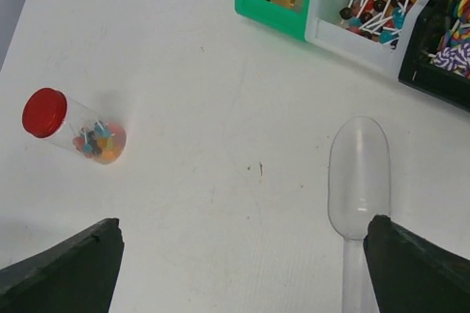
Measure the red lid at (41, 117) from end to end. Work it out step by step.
Physical size ~ 6.1 cm
Opposite edges: (33, 134), (55, 90)
Size in pixels = sqrt((55 - 33)**2 + (134 - 90)**2) = 49 px
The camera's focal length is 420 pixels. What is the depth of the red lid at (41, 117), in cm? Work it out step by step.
Depth = focal length * physical size / size in pixels = 420 * 6.1 / 49 = 52.3 cm
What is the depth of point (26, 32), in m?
0.824
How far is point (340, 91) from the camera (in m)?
0.480
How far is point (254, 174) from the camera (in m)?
0.498
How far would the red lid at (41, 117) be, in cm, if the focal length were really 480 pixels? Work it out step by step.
Depth = focal length * physical size / size in pixels = 480 * 6.1 / 49 = 59.8 cm
